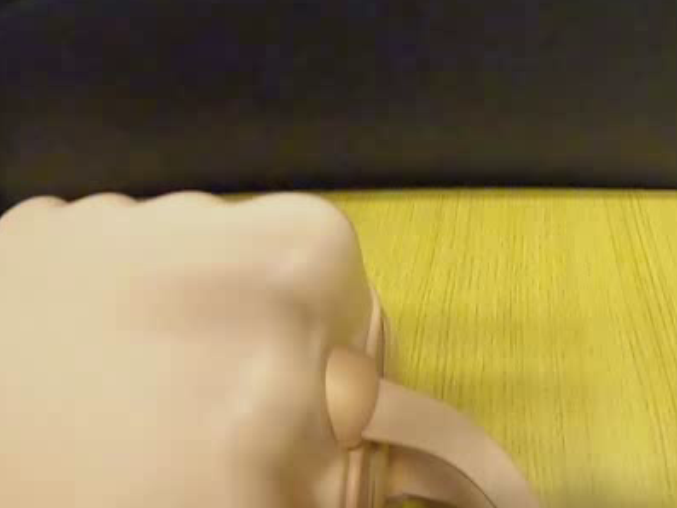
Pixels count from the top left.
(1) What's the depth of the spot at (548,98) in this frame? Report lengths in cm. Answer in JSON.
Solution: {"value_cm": 31.4}
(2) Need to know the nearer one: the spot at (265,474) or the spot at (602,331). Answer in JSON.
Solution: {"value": "spot at (265,474)"}
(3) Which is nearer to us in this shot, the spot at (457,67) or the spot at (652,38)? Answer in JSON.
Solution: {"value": "spot at (652,38)"}
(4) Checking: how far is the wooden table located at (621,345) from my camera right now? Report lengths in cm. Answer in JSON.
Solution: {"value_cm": 29.5}
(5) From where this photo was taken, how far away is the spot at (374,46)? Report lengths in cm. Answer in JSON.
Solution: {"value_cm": 30.7}
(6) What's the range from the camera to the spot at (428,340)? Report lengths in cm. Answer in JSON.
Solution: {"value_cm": 34.0}
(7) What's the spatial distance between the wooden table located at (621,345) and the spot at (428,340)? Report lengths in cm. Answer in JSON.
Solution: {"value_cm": 12.0}
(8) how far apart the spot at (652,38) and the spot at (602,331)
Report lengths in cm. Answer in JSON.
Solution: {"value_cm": 20.6}
